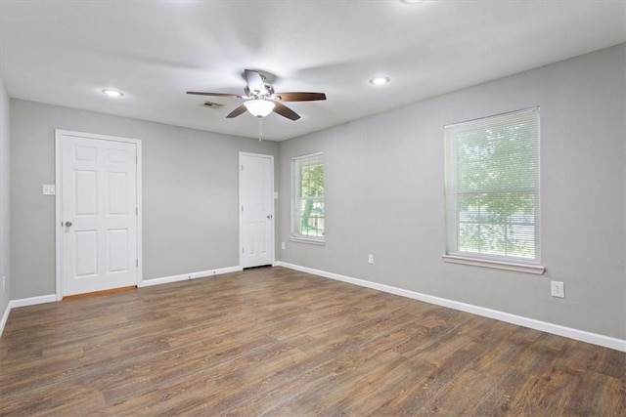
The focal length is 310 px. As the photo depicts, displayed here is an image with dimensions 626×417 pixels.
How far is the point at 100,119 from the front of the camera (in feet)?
13.8

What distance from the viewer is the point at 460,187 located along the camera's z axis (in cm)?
345

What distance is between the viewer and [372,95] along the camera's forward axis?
3.57 meters

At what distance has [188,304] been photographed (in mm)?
3701

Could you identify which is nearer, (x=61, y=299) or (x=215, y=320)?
(x=215, y=320)

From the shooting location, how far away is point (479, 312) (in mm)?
3254

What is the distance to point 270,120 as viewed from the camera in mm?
4586

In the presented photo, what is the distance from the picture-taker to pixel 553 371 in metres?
2.17

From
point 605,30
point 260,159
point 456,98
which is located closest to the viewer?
point 605,30

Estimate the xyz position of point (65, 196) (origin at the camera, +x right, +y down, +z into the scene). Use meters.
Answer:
(-3.12, -0.15, 3.95)

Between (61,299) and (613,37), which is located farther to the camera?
(61,299)

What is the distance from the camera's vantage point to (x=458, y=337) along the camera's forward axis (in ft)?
8.95

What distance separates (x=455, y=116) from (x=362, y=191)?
5.15ft

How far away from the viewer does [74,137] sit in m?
4.03

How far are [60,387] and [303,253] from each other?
3881 millimetres

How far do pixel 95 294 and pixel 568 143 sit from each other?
5542 mm

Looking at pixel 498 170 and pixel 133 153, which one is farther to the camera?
pixel 133 153

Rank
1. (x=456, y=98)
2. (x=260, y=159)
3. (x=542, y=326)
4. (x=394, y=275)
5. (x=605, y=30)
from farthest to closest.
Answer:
(x=260, y=159) → (x=394, y=275) → (x=456, y=98) → (x=542, y=326) → (x=605, y=30)

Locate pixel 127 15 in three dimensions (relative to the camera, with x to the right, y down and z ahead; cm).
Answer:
(-122, -128, 207)

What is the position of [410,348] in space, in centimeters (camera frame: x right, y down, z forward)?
(78, 113, 253)

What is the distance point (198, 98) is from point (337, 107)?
1.69 m

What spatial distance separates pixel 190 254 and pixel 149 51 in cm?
324

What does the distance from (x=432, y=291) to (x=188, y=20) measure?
3.54 metres
